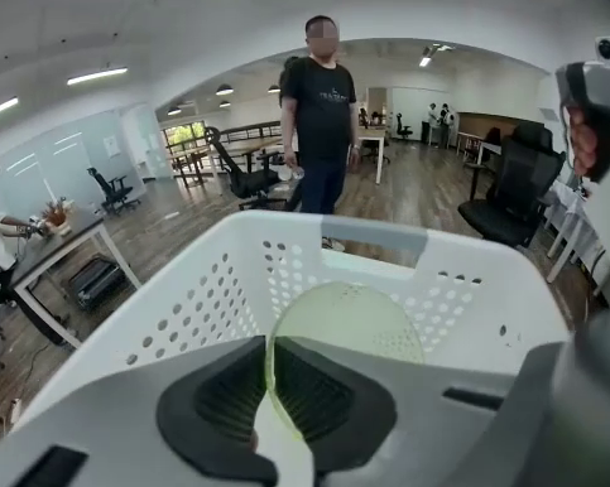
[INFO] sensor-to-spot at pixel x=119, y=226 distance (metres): 2.42
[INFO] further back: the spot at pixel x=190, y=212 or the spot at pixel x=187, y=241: spot at pixel x=190, y=212
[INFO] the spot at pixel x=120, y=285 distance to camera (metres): 1.34
